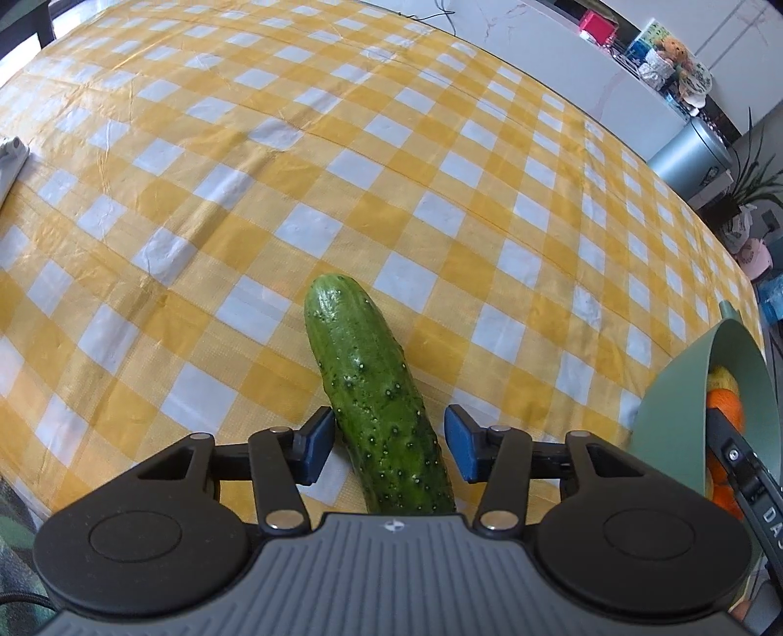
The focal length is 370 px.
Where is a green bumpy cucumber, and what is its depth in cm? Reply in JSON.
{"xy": [376, 400], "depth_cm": 13.9}
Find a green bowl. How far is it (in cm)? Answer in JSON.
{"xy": [667, 440], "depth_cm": 15.8}
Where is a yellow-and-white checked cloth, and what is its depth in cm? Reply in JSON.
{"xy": [221, 155], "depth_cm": 20.2}
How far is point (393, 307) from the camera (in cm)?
19.8
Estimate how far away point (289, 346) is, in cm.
17.5
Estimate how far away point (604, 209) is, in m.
0.296
